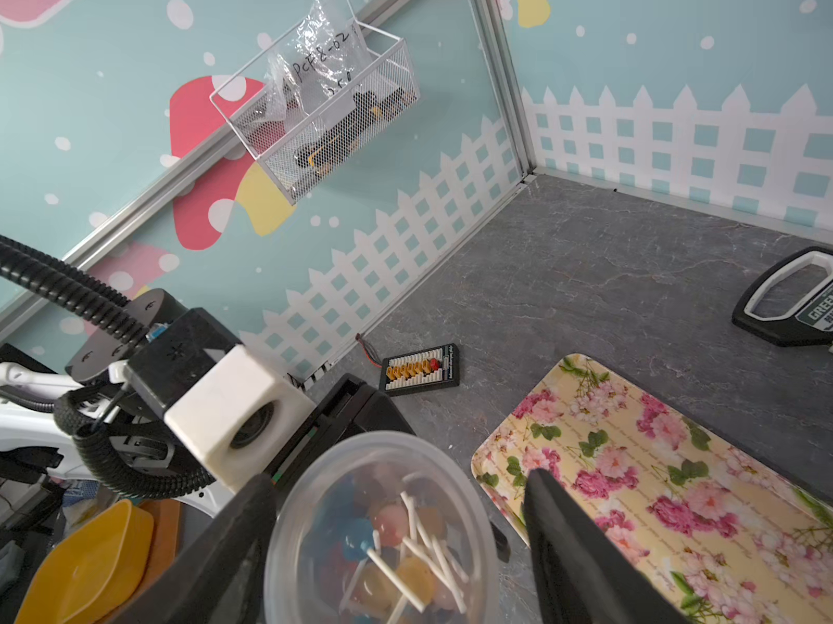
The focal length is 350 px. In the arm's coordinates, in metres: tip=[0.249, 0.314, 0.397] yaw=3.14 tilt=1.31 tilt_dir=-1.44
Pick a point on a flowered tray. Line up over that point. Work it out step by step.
Flowered tray: at (748, 553)
Where the gripper would land: (397, 501)
Gap right in the picture ≈ 0.156 m
Gap up in the picture ≈ 0.051 m, ignoring height (the point only appears below the landing spot because of the viewpoint)
Picture right, in the arm's axes = (cos(yaw), sin(yaw)) = (cos(3.14), sin(3.14)) = (-1.000, 0.002)
Picture up, in the arm's axes = (-sin(yaw), cos(yaw)) = (-0.002, -1.000)
Move = gap right · picture right + gap up · picture up = 0.156 · (-1.000, 0.002) + 0.051 · (-0.002, -1.000) = (-0.156, -0.051) m
New position = tip + move = (0.249, 0.314) + (-0.156, -0.051) = (0.093, 0.263) m
Distance to move = √((-0.156)² + (-0.051)²) = 0.164 m
Already lined up (within 0.02 m)? 0.164 ≥ 0.02, so no
